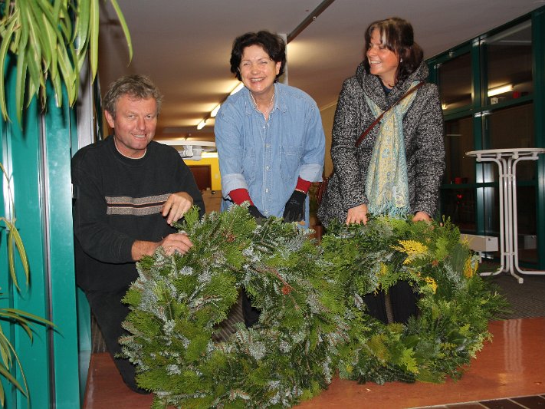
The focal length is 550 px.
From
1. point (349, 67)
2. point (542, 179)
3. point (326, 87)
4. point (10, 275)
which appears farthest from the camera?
point (326, 87)

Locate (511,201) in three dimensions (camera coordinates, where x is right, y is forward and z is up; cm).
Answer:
(240, 547, 3)

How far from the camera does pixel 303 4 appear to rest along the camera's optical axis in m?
6.20

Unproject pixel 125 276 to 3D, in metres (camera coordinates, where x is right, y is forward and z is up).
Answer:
(-0.66, 2.48, -0.32)

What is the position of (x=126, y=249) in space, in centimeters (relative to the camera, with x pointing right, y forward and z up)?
(-58, 218, -18)

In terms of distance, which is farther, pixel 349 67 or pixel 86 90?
pixel 349 67

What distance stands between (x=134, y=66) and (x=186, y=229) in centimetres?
757

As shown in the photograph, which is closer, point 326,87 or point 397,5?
point 397,5

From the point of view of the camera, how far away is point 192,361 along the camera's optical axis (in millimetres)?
1933

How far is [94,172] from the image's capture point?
235 cm

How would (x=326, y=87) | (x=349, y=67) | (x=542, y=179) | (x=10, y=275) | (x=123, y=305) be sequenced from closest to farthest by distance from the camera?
(x=10, y=275) < (x=123, y=305) < (x=542, y=179) < (x=349, y=67) < (x=326, y=87)

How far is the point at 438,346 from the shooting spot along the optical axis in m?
2.24

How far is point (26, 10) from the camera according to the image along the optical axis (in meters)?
1.04

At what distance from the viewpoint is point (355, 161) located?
8.26ft

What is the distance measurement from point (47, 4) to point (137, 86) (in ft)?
4.64

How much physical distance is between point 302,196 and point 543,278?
4033mm

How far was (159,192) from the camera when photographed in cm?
252

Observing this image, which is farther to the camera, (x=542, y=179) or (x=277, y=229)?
(x=542, y=179)

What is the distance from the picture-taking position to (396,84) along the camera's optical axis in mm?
2499

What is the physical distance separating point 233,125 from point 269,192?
1.15 ft

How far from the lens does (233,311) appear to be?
4070mm

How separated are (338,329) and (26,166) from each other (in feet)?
4.28

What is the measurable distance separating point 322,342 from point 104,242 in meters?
0.94
